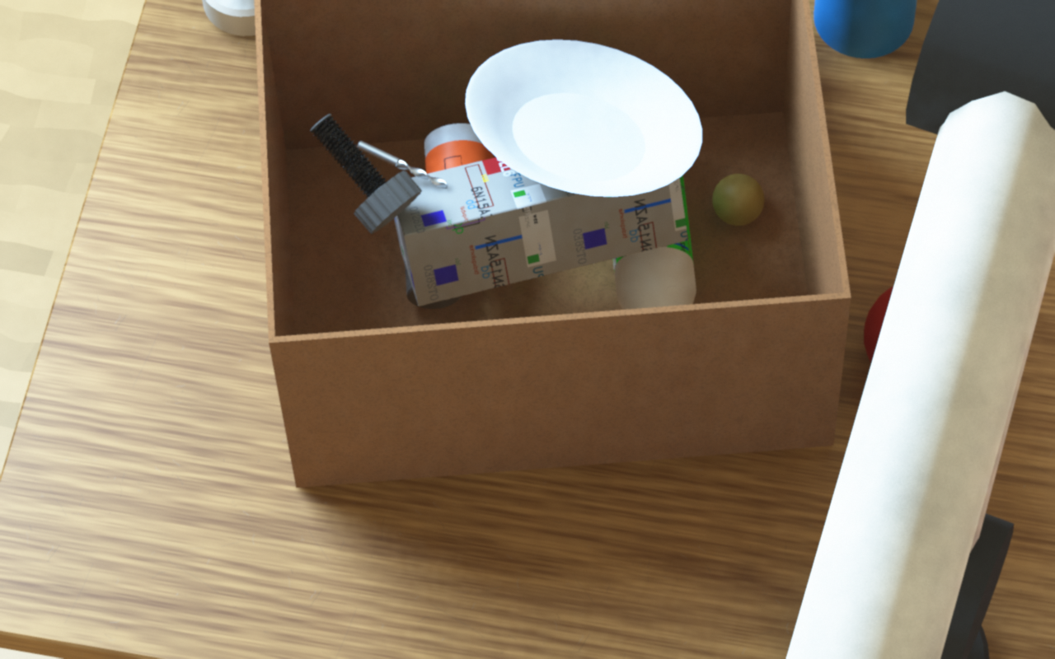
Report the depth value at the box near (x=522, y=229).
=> Seen from the camera, the box near (x=522, y=229) lies at a depth of 2.42 meters.
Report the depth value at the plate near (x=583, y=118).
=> Seen from the camera, the plate near (x=583, y=118) lies at a depth of 2.45 meters.
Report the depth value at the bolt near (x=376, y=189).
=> Seen from the camera, the bolt near (x=376, y=189) lies at a depth of 2.39 meters.
